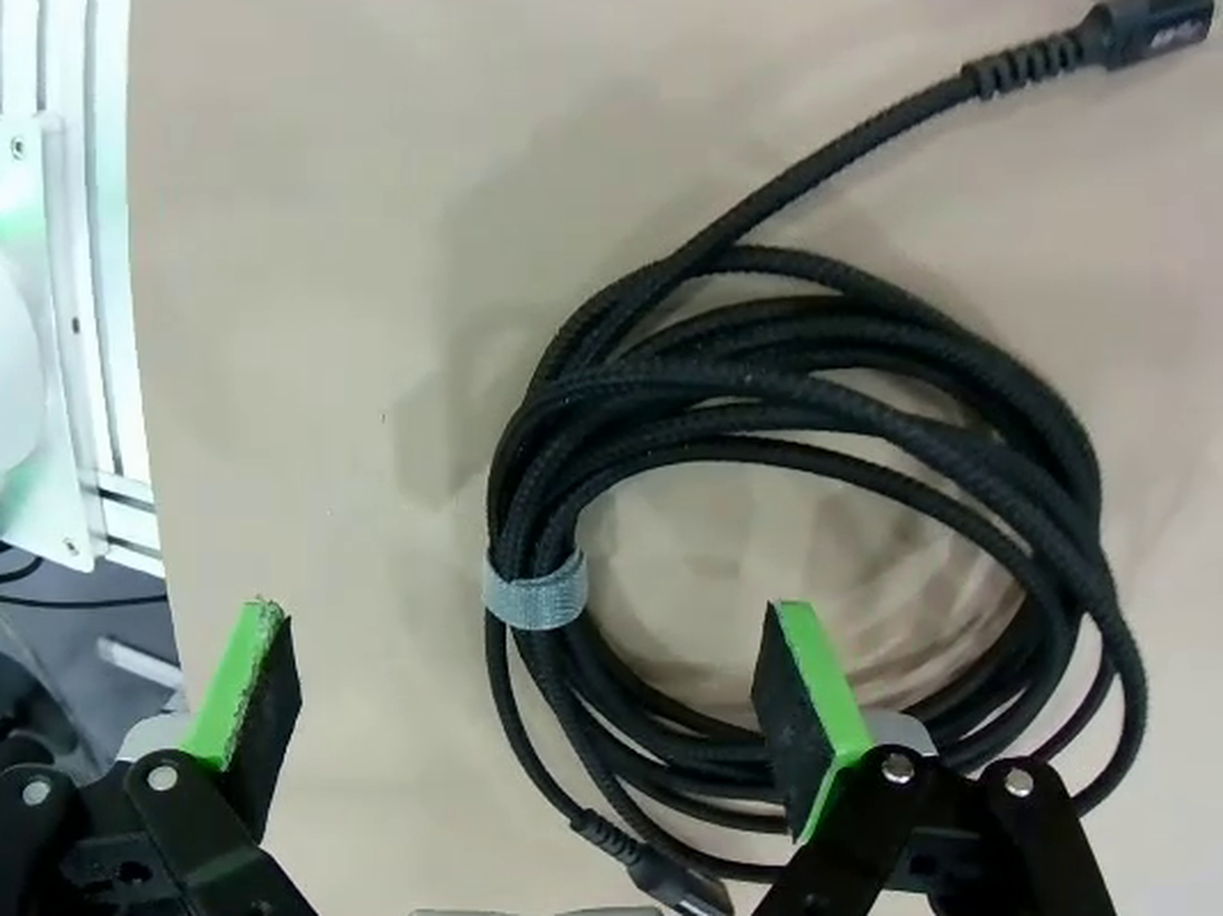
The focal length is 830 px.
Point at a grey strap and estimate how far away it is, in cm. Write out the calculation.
Position in the image: (537, 596)
Edge pixels: (483, 598), (586, 588)
Apparent size = sqrt((586 - 483)^2 + (598 - 588)^2) = 103 px
Physical size ≈ 1.9 cm
Depth = focal length * physical size / apparent size = 830 * 1.9 / 103 = 15.3 cm
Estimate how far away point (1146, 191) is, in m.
0.106
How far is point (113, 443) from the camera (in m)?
0.387
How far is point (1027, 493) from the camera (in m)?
0.108
